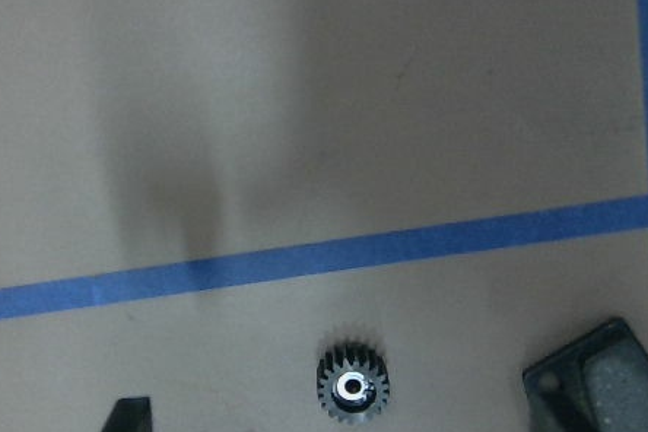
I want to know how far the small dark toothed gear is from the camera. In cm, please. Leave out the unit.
20.2
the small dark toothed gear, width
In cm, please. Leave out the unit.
2.1
